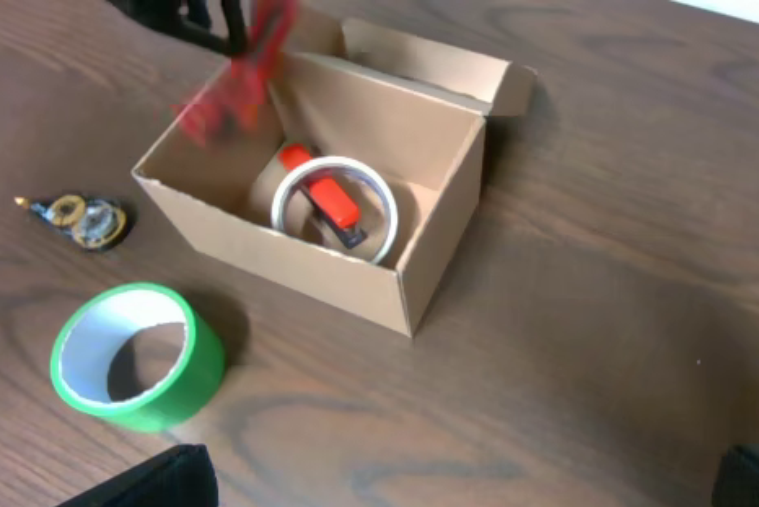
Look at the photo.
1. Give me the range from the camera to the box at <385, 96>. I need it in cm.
38.4
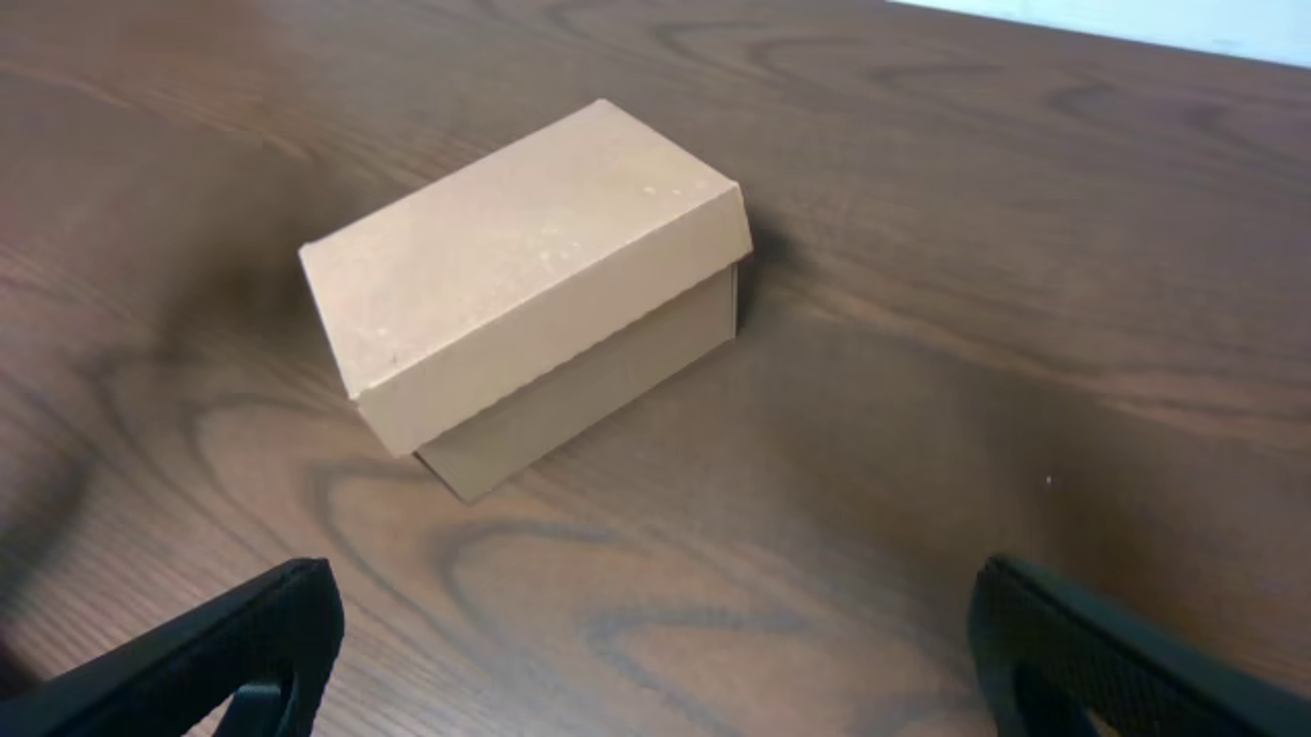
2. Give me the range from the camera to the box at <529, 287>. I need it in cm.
29.1
